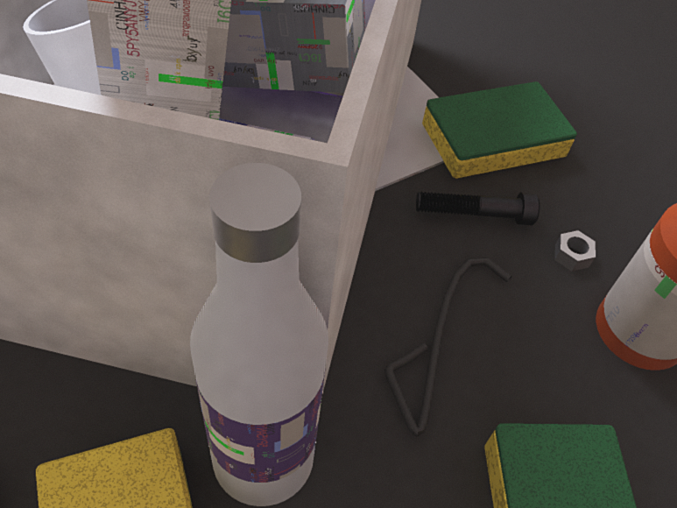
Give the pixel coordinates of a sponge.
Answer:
(497, 129)

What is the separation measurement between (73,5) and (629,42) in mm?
536

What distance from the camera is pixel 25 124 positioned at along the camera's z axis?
272mm

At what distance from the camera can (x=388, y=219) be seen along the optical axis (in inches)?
20.75

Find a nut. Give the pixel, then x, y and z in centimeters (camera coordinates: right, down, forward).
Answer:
[578,244], at (18.2, -0.7, 51.9)

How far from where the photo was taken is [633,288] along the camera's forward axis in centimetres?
43.3

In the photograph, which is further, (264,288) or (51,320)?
(51,320)

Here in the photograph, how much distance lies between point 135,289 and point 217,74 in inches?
4.88

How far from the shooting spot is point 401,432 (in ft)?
1.389

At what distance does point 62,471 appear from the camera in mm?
358

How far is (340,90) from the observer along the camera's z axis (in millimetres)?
500

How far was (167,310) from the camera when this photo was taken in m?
0.364

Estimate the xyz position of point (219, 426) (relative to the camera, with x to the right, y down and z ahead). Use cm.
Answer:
(-5.5, 7.9, 31.4)

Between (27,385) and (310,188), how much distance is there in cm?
26.4

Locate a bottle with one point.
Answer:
(259, 341)

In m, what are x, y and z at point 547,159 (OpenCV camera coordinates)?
(0.175, -0.079, 0.573)

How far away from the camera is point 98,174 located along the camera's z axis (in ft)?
0.940

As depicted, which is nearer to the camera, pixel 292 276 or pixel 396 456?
pixel 292 276

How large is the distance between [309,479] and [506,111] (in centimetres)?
34.0

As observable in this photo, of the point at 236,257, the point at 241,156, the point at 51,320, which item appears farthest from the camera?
the point at 51,320
